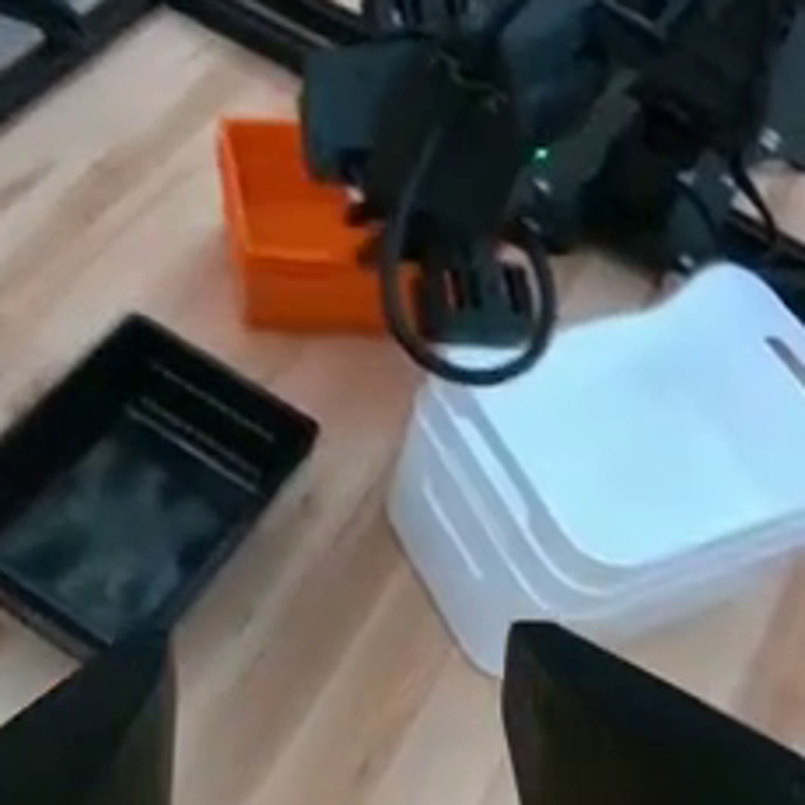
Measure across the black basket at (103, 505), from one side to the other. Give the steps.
Physical span ≈ 12.0 cm
Edges: (28, 413), (220, 565)
Span in the image = sqrt((220 - 28)^2 + (565 - 413)^2) = 245 px
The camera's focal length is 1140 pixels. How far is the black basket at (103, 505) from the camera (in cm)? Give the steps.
Distance = focal length * physical span / span in the image = 1140 * 12.0 / 245 = 55.8 cm
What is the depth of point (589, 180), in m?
0.77
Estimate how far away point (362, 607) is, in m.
0.57
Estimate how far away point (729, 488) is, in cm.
50.4
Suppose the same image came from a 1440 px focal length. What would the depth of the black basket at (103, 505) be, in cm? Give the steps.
Distance = focal length * physical span / span in the image = 1440 * 12.0 / 245 = 70.5 cm
